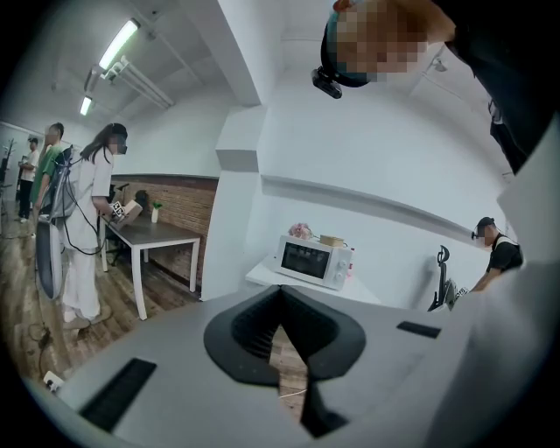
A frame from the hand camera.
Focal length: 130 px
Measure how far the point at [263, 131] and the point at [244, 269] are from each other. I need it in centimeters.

Close to 125.6 cm.

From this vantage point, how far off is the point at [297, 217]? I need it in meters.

Somewhere near 1.229 m.

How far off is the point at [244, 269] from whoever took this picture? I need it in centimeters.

Somewhere near 117.9 cm.

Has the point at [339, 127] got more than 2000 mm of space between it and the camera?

No.

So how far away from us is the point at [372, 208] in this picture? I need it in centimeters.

Somewhere near 111.2 cm.

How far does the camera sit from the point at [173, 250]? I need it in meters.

The camera is 1.503 m from the point at [173, 250].

